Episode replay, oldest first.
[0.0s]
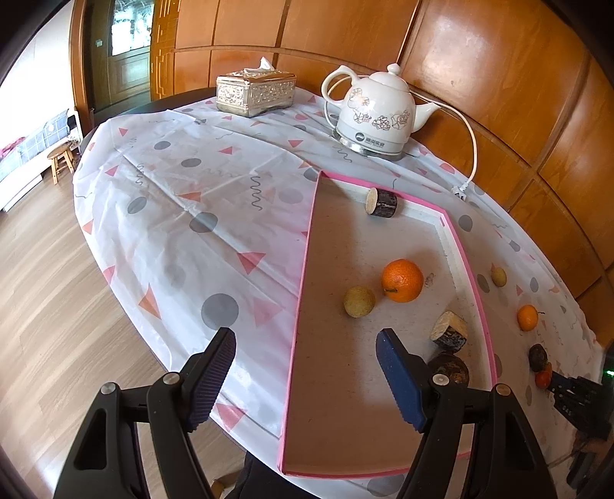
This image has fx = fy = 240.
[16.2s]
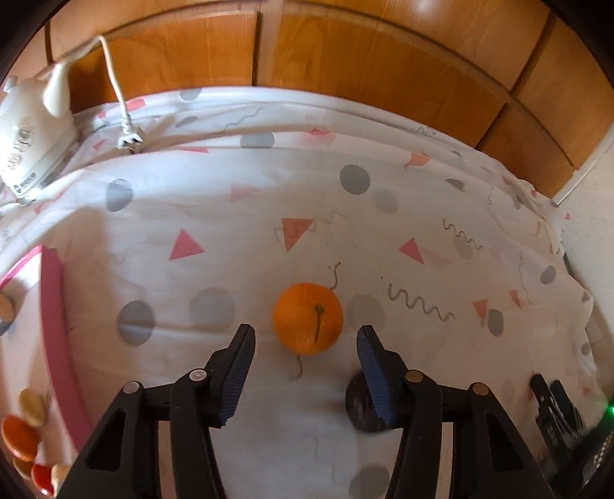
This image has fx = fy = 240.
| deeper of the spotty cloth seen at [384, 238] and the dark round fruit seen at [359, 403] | spotty cloth |
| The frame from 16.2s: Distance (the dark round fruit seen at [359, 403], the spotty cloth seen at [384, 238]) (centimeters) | 13 |
